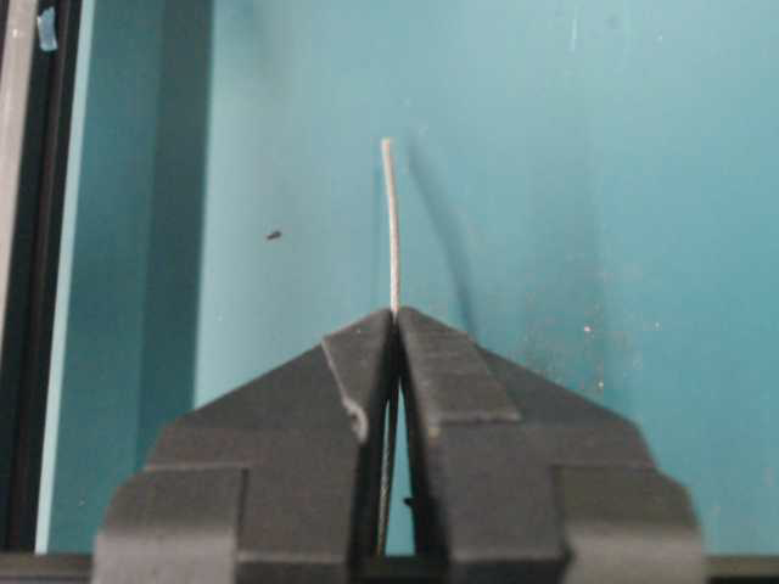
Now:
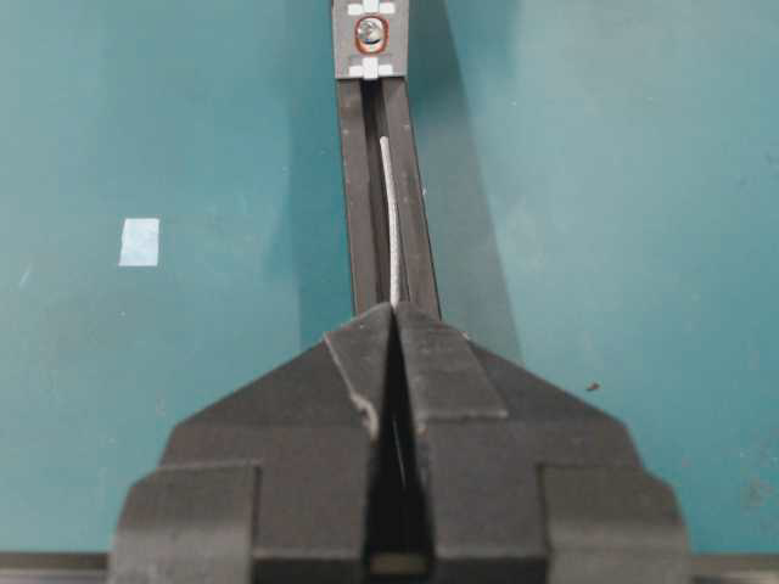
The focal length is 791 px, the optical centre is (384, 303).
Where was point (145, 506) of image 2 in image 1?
on the gripper
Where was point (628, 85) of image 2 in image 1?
out of view
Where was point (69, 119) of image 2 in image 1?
out of view
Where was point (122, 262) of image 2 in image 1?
out of view
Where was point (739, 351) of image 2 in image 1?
[451, 198]
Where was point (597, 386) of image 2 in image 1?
[278, 234]
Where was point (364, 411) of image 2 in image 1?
on the gripper
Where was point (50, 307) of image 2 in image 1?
out of view
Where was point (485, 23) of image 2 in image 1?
out of view
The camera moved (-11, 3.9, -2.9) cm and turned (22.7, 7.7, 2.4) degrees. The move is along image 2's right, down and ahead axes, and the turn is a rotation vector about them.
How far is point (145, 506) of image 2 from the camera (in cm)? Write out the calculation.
In image 1: it moves with the camera, so can't triangulate
Depth ≈ 7.9 cm
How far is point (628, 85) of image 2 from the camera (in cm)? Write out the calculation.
In image 1: out of view, so can't triangulate
Depth ≈ 28.5 cm
